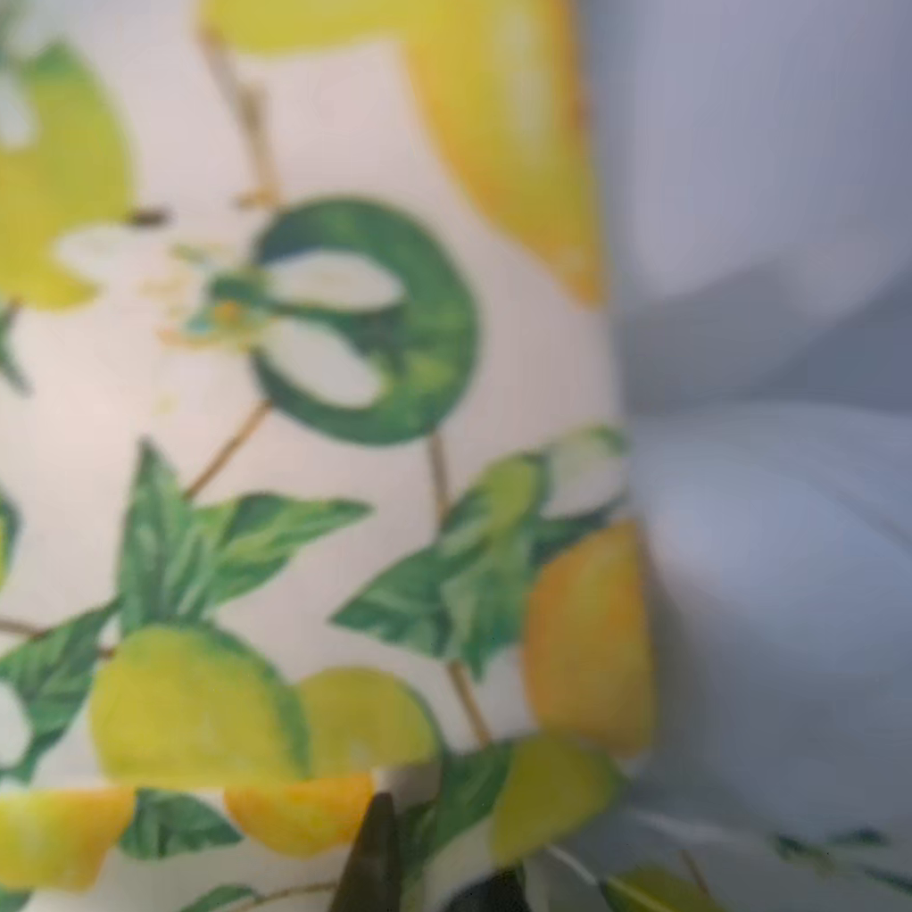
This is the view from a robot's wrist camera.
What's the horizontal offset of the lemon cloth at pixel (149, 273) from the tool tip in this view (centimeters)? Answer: Left by 2.6 centimeters.
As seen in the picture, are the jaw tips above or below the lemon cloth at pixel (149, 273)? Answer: Below.
